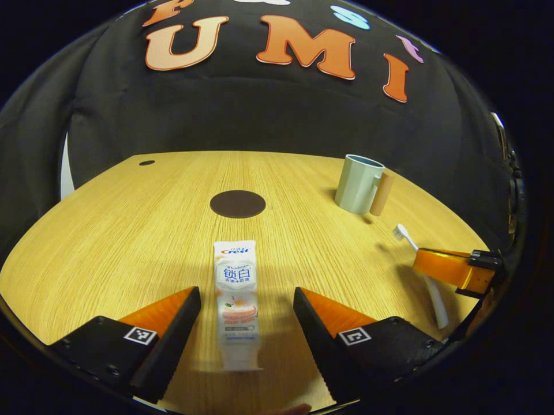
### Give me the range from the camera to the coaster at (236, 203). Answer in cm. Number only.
32.5

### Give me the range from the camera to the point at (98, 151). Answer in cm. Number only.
39.9

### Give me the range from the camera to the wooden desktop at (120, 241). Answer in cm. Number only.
18.5

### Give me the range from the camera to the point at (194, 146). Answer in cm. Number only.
60.6

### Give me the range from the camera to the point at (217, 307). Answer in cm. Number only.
14.2

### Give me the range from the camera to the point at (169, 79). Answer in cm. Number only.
41.0

